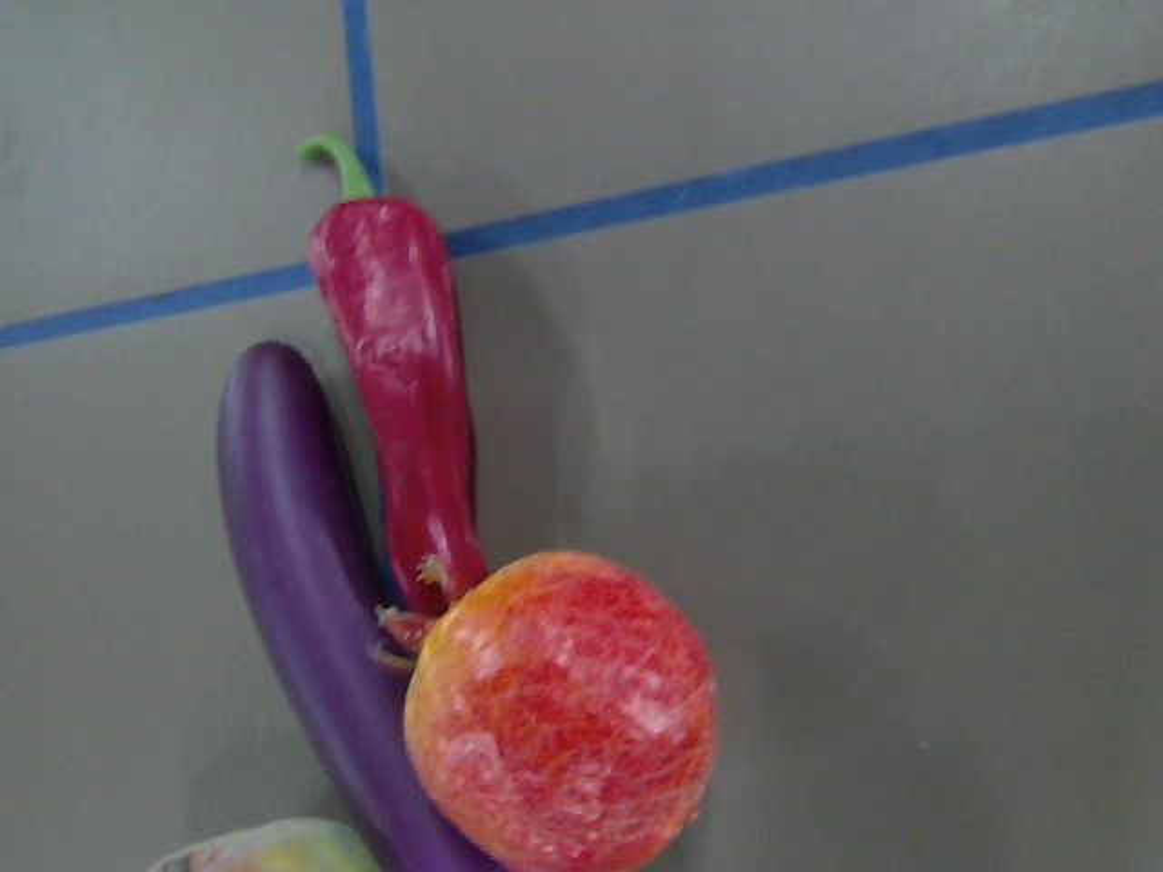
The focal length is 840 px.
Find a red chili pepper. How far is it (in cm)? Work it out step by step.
Pixel: (377, 255)
Endpoints: (355, 381), (460, 352)
Size in pixels = sqrt((460 - 355)^2 + (381 - 352)^2) = 109 px
True size: about 3.3 cm
Depth = focal length * true size / size in pixels = 840 * 3.3 / 109 = 25.4 cm
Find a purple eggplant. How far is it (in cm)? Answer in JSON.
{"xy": [304, 558], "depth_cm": 25.4}
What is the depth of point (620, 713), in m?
0.187
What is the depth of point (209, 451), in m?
0.309
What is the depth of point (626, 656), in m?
0.192
